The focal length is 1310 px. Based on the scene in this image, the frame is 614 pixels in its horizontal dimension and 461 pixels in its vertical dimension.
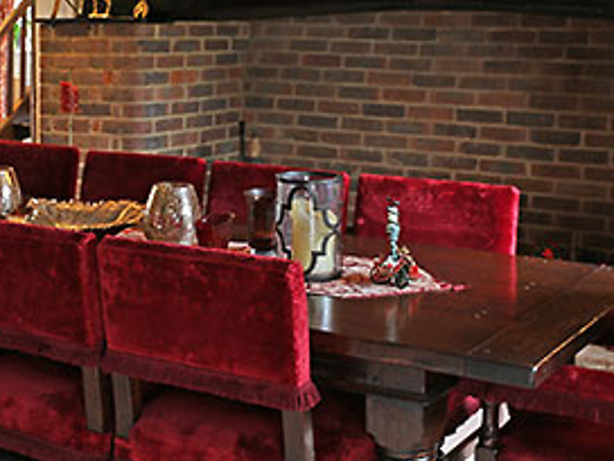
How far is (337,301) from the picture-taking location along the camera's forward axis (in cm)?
313

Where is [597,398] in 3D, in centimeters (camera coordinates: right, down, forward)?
(60, 35, 277)

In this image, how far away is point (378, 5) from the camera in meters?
5.44

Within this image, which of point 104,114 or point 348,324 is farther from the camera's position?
point 104,114

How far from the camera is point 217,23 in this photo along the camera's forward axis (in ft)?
20.4

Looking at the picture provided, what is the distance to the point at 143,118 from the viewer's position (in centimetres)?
584

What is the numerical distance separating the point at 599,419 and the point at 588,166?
10.5ft

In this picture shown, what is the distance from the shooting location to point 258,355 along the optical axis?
9.01 ft

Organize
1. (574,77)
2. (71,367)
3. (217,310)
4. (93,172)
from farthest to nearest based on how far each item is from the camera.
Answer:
1. (574,77)
2. (93,172)
3. (71,367)
4. (217,310)

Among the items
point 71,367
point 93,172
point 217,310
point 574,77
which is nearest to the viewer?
point 217,310

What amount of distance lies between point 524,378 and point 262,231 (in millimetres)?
1036

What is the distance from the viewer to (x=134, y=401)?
9.89 ft

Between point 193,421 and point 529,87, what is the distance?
3.39 m

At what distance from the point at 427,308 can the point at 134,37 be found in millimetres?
3086

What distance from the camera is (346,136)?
633 cm

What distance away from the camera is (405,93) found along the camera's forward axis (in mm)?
6189

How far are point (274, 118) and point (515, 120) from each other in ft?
3.95

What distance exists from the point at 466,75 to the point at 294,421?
3542 millimetres

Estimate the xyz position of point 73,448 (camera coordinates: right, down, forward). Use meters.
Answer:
(-0.56, 0.52, 3.10)

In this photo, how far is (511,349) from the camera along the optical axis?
273 centimetres

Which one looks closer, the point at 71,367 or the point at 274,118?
the point at 71,367

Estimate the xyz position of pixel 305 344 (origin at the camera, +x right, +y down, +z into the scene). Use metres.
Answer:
(0.00, 0.24, 2.73)

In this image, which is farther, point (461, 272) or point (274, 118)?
point (274, 118)
